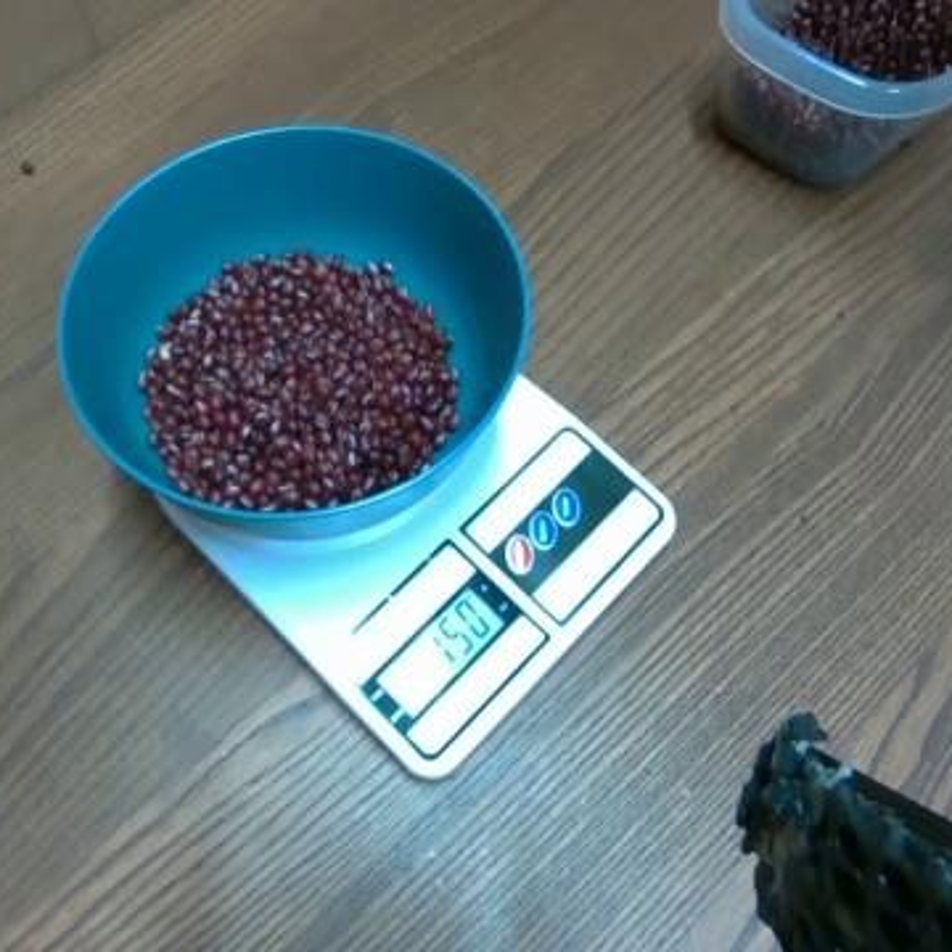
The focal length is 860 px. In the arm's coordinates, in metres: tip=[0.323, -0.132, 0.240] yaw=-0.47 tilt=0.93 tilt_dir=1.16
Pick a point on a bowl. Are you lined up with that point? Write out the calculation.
Bowl: pixel (329, 189)
Going straight down, the gripper lands at: (392, 875)
Gap right in the picture ≈ -0.023 m
Gap up in the picture ≈ 0.254 m
Picture right, in the arm's axes = (cos(yaw), sin(yaw)) = (cos(-0.47), sin(-0.47)) = (0.892, -0.453)
Picture up, in the arm's axes = (-sin(yaw), cos(yaw)) = (0.453, 0.892)
Move = gap right * picture right + gap up * picture up = -0.023 * (0.892, -0.453) + 0.254 * (0.453, 0.892) = (0.095, 0.237) m
New position = tip + move = (0.323, -0.132) + (0.095, 0.237) = (0.418, 0.105) m
Distance to move = sqrt(0.095^2 + 0.237^2) = 0.255 m
Lined up (within 0.02 m)? 0.255 >= 0.02, so no
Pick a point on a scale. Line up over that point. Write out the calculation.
Scale: pixel (435, 606)
Going straight down, the gripper lands at: (392, 875)
Gap right in the picture ≈ 0.018 m
Gap up in the picture ≈ 0.095 m
Picture right, in the arm's axes = (cos(yaw), sin(yaw)) = (cos(-0.47), sin(-0.47)) = (0.892, -0.453)
Picture up, in the arm's axes = (-sin(yaw), cos(yaw)) = (0.453, 0.892)
Move = gap right * picture right + gap up * picture up = 0.018 * (0.892, -0.453) + 0.095 * (0.453, 0.892) = (0.059, 0.077) m
New position = tip + move = (0.323, -0.132) + (0.059, 0.077) = (0.382, -0.055) m
Distance to move = sqrt(0.059^2 + 0.077^2) = 0.097 m
Already lined up (within 0.02 m)? 0.097 >= 0.02, so no
